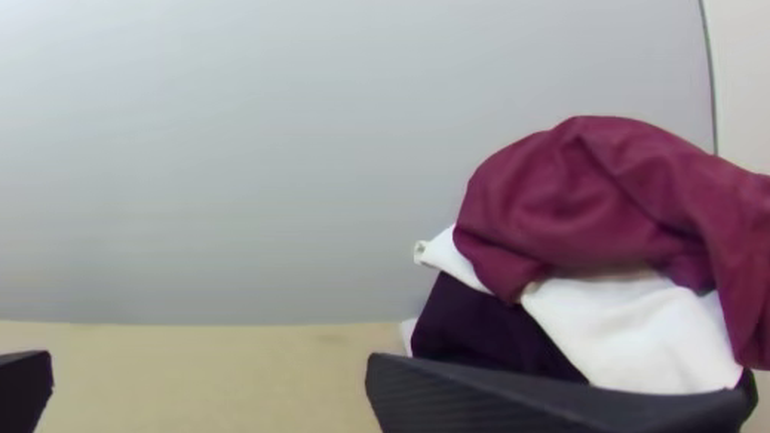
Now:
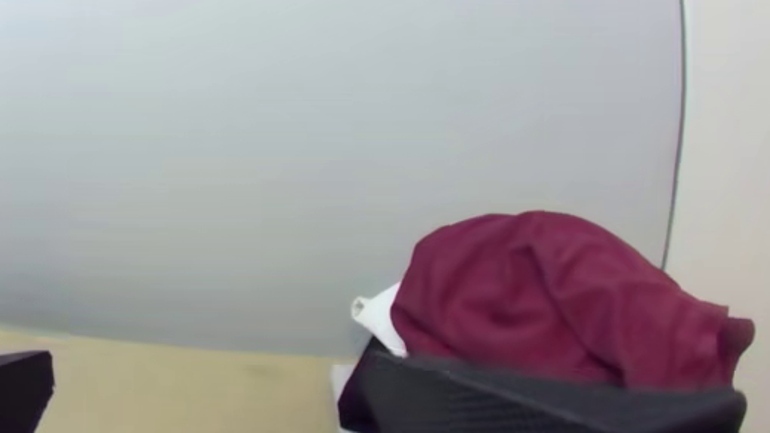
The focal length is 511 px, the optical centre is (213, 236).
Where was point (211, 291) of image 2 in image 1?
[268, 273]
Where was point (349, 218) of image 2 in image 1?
[400, 185]
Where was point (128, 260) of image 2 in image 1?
[182, 249]
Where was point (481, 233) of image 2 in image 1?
[531, 144]
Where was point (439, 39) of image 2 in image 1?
[466, 1]
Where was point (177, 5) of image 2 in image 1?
out of view
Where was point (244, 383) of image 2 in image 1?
[308, 347]
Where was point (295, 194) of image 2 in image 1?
[345, 166]
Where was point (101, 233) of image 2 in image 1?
[154, 224]
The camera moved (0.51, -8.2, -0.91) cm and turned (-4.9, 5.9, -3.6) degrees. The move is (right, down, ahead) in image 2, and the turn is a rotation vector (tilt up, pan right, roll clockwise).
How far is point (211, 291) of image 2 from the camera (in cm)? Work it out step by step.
Same point in image 1: (268, 273)
Lens distortion: small
With the camera's turn undone = (268, 273) rotated by (4.9, -5.9, 3.6) degrees = (214, 231)
Disparity in y = 231 − 291 = -60 px
Pixels from centre = 231 − 236 = -5 px
Depth = (focal length × move down − pixels from centre × move ahead) / disparity = (511 × (-8.2) − (-5) × (-0.91)) / (-60) = (-4190.2 − 4.55) / (-60) = -4194.75 / (-60) = 69.9 cm
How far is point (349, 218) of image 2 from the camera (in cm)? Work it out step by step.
Same point in image 1: (400, 185)
Lens distortion: too large to triangulate
Depth ≈ 64.0 cm
